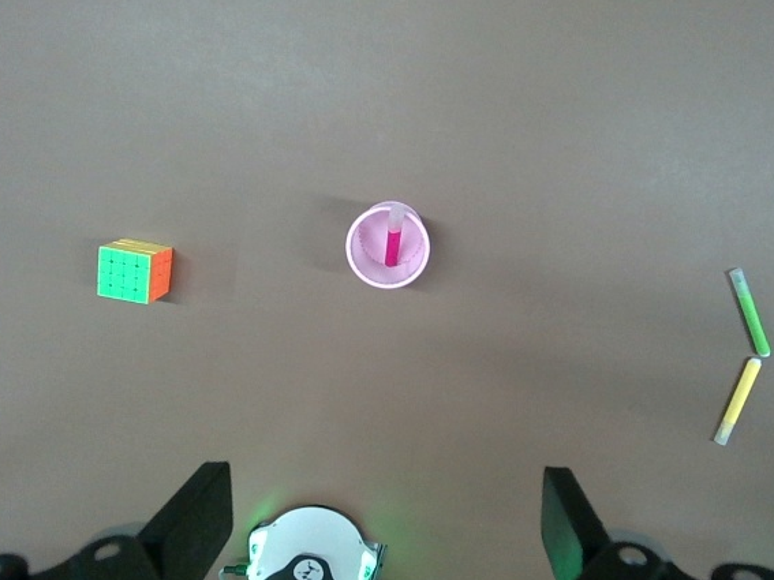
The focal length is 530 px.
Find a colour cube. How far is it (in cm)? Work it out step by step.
Pixel: (133, 265)
Edge pixels: (129, 301), (138, 240)
Size in the image = √((138 - 129)² + (301 - 240)²) = 62 px
Actual size ≈ 7.6 cm
Depth = focal length × actual size / size in the image = 530 × 7.6 / 62 = 65.0 cm
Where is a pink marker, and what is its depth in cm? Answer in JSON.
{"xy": [396, 210], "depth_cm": 56.8}
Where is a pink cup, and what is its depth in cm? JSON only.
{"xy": [366, 238], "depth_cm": 65.5}
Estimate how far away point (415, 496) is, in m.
0.77
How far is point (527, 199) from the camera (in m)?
0.66
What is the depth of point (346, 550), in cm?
74.1
